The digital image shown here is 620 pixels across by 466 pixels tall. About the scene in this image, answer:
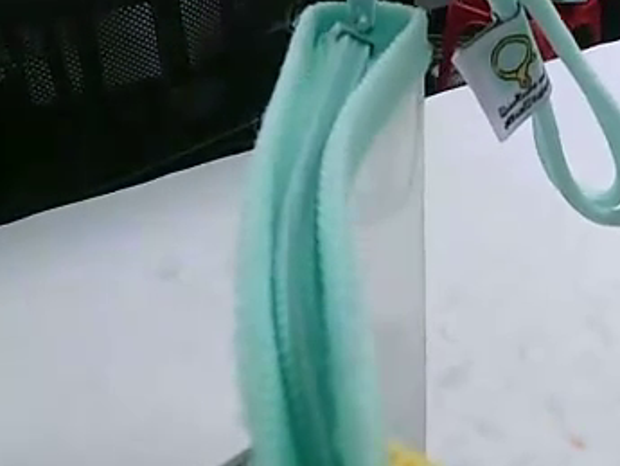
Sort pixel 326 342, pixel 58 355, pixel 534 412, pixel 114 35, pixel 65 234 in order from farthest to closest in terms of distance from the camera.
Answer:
pixel 114 35, pixel 65 234, pixel 58 355, pixel 534 412, pixel 326 342

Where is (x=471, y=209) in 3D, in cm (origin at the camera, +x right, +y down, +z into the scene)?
(9.8, -1.4, 48.6)

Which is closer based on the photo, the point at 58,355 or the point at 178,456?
the point at 178,456

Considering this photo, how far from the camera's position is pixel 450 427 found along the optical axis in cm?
34.9

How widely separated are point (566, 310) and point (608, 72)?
0.953 ft

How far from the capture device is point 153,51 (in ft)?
2.16

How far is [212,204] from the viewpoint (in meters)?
0.52

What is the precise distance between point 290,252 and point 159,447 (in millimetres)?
265

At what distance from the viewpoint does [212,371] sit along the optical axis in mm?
394

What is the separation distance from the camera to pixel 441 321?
15.98 inches

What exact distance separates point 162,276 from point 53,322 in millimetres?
62

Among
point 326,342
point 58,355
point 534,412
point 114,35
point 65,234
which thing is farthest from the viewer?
point 114,35

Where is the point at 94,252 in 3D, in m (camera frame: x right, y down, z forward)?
(-0.126, 0.012, 0.487)

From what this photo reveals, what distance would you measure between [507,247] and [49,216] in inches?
11.16

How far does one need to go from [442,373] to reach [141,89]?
1.314 ft

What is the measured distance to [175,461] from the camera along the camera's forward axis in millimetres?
350

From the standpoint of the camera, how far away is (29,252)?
49.3 cm

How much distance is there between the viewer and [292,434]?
0.356 feet

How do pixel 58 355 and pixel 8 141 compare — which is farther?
pixel 8 141

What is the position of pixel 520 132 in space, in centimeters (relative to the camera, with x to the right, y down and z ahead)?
(14.6, -7.0, 55.8)

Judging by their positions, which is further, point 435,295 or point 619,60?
point 619,60

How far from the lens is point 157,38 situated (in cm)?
65.2

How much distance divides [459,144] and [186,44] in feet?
0.81
